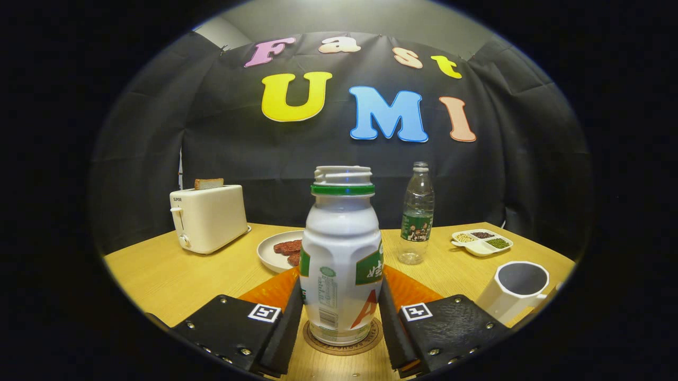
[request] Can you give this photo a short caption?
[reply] Gripper at a bottle on a breakfast table
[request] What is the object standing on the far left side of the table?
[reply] It is a toaster with a slice of bread sticking out of the top.
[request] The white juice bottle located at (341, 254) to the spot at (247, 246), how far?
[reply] About 15.1 inches.
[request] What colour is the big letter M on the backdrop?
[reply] Light blue
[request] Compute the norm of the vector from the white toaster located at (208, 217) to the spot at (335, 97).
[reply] About 27.5 inches.
